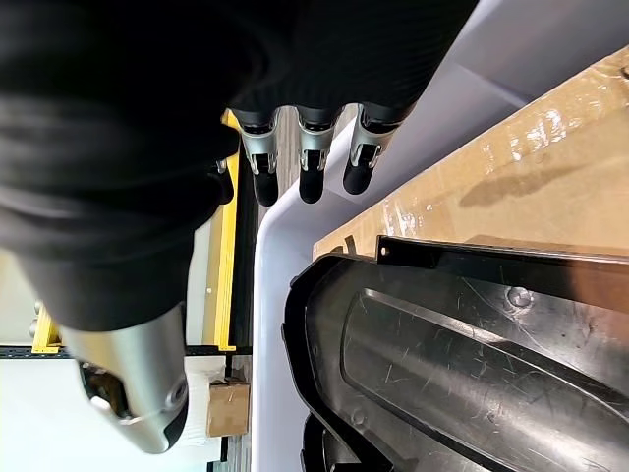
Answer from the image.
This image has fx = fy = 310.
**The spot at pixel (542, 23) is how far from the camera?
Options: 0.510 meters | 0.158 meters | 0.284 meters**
0.158 meters

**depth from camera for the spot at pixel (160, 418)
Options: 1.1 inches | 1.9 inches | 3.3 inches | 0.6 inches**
3.3 inches

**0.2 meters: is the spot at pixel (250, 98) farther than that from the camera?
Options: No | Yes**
No

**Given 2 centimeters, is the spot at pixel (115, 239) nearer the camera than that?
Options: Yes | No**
No

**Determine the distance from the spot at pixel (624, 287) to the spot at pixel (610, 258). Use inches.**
0.5 inches

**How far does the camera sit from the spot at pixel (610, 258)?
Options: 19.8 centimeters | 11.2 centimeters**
11.2 centimeters

